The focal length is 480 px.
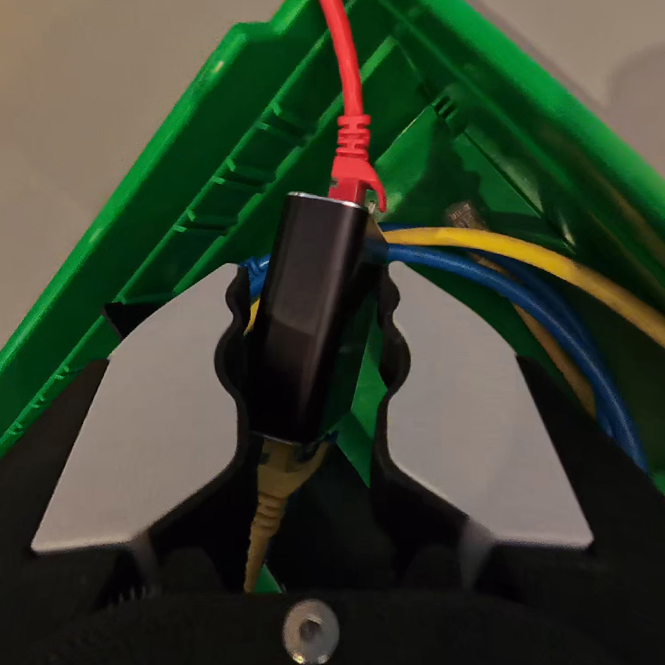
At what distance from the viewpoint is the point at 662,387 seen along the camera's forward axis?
175 mm

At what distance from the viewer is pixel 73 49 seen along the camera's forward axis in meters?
0.275

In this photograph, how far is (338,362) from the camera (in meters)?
0.123

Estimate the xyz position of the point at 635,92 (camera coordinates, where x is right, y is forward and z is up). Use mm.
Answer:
(106, 166, 86)

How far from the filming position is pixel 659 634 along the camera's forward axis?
2.24 inches

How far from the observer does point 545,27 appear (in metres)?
0.173

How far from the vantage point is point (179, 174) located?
140mm

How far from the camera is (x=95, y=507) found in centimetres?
6.8

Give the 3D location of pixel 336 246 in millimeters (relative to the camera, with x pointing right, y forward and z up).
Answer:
(1, 117, 22)

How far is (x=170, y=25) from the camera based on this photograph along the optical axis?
9.58 inches

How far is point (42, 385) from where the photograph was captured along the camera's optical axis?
0.201 m
